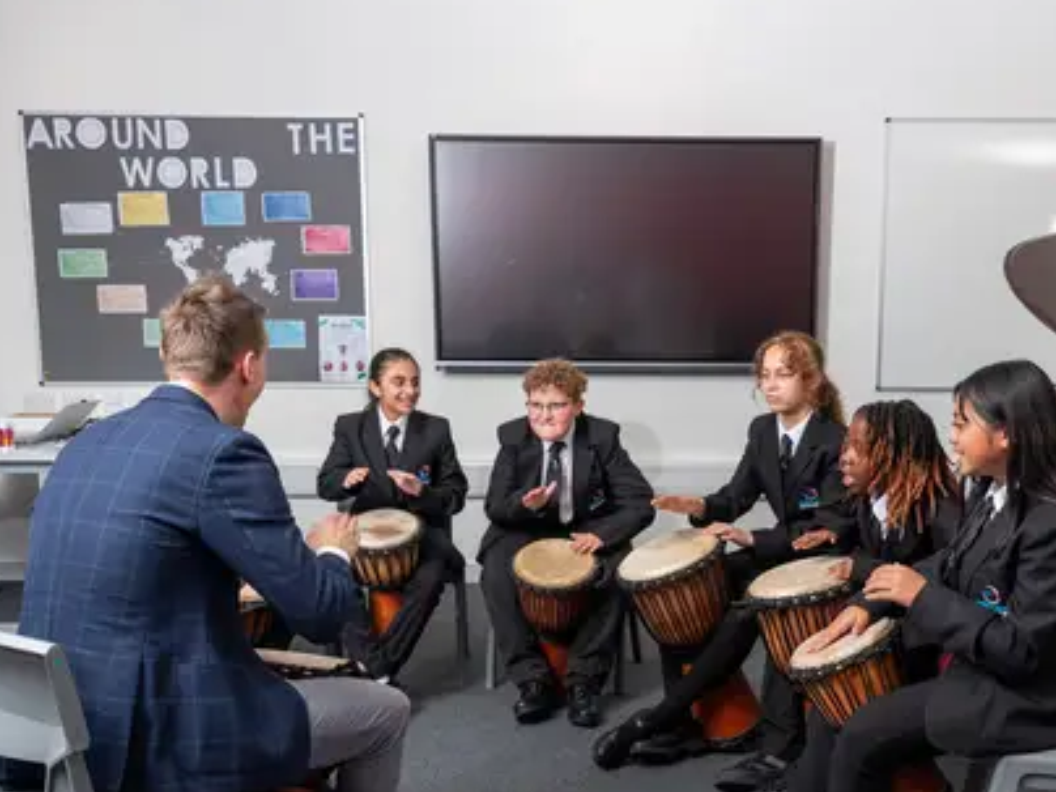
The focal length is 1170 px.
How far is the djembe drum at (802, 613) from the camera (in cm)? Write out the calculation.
Endpoints: (846, 559), (766, 650)
Real span ≈ 29.2 cm
Apparent span = √((846 - 766)² + (650 - 559)²) = 121 px
Depth = focal length · real span / apparent span = 1170 · 29.2 / 121 = 282.3 cm
